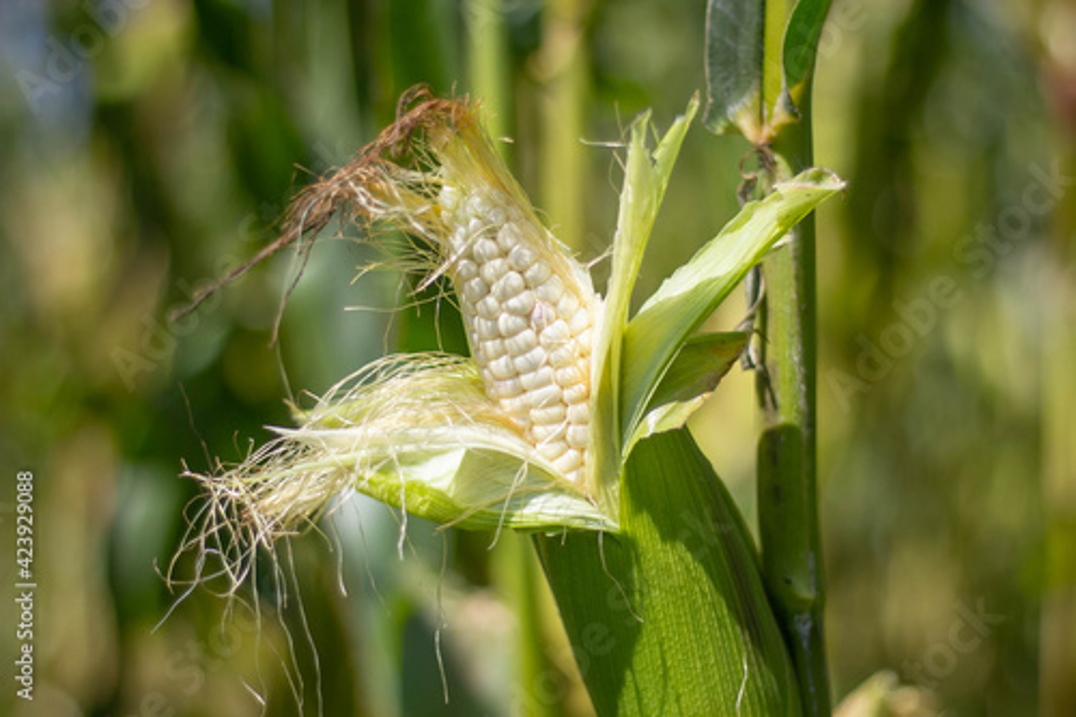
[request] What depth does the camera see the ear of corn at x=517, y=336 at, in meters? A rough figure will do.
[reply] 0.48 meters
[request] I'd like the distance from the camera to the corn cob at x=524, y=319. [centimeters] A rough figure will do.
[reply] 48 centimeters
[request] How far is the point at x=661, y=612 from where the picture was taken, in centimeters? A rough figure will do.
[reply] 46 centimeters
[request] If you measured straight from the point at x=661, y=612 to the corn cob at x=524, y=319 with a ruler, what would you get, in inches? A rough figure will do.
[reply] 4 inches
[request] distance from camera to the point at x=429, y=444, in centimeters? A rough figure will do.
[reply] 49 centimeters
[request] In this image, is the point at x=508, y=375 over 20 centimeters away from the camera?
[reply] Yes
